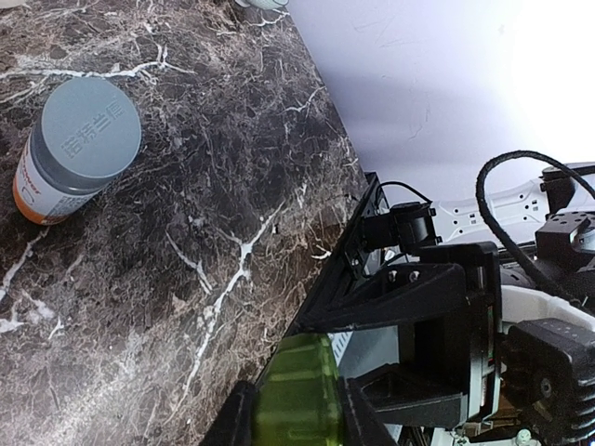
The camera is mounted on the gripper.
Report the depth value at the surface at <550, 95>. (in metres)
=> Somewhere near 0.473 metres.
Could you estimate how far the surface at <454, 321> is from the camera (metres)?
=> Its depth is about 0.140 metres.
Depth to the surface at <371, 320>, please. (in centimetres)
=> 13.2 centimetres from the camera.
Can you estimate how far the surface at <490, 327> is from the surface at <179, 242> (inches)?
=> That's roughly 9.6 inches.
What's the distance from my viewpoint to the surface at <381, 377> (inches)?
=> That's 6.7 inches.
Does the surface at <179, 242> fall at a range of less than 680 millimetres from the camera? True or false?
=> True.
